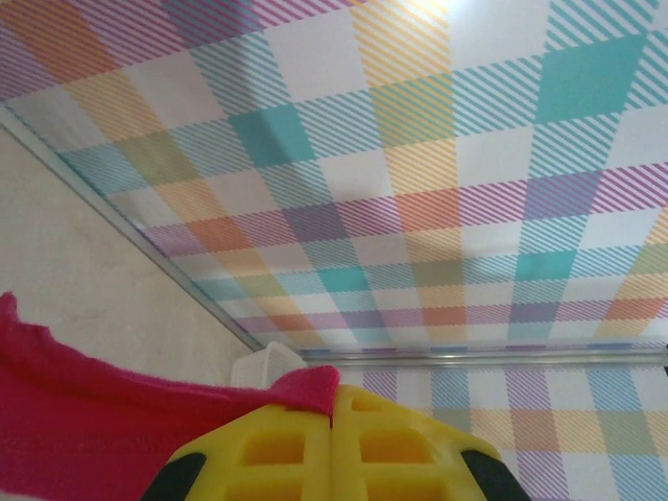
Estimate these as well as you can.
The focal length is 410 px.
range to pixel 174,221	677mm.
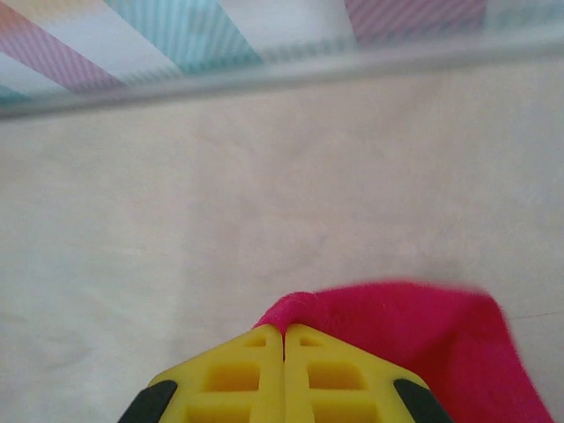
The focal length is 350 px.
range to pixel 400,99	238mm.
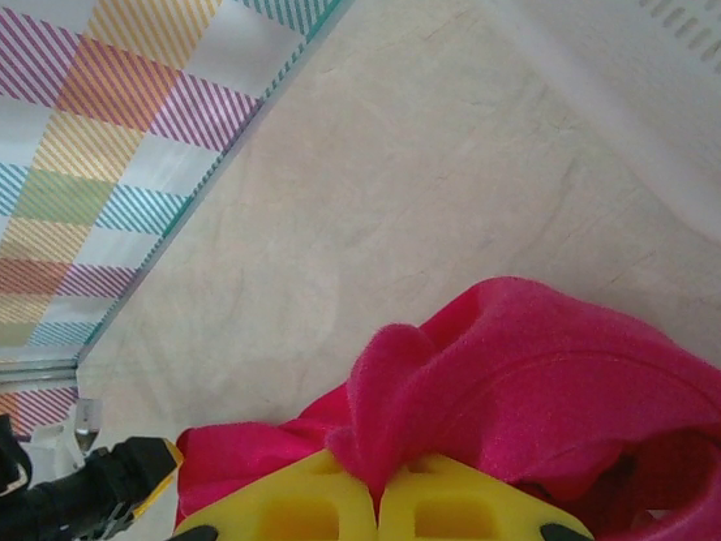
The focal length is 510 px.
range to pixel 89,266	712mm.
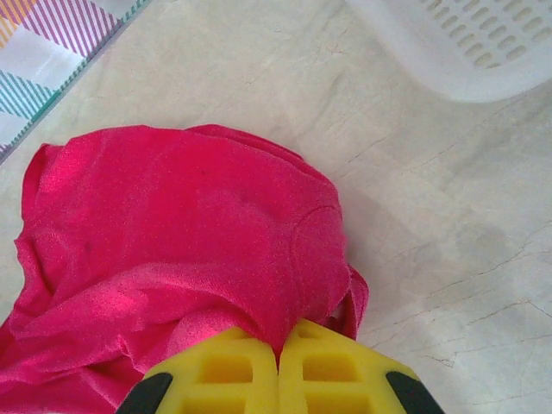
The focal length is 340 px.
range to pixel 512,27	222mm.
